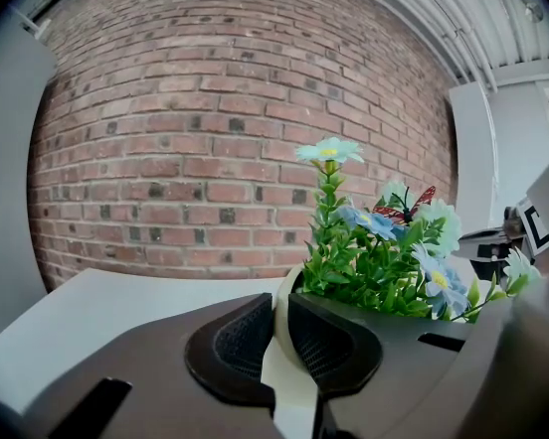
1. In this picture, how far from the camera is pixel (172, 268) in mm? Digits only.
356
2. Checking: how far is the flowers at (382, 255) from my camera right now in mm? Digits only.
110
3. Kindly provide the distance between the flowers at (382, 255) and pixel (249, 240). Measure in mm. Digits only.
327
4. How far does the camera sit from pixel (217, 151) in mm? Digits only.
336
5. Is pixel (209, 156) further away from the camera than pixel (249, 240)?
no
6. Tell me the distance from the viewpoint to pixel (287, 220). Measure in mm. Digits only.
411
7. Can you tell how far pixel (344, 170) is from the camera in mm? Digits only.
426
